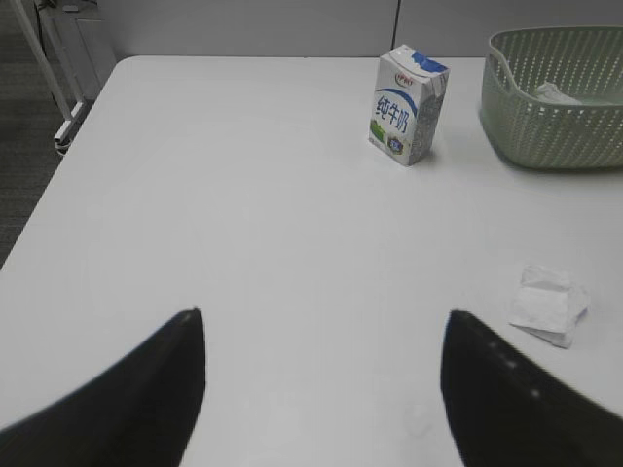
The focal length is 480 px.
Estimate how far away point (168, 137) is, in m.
0.557
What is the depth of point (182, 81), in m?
0.638
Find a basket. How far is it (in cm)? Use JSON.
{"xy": [539, 135], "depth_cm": 47.0}
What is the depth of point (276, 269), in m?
0.429
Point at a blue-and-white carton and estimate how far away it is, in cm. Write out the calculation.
Location: (410, 91)
Edges: (395, 160), (417, 51)
Apparent size = √((417 − 395)² + (160 − 51)²) = 111 px
Real size ≈ 11.3 cm
Depth = focal length × real size / apparent size = 480 × 11.3 / 111 = 48.9 cm
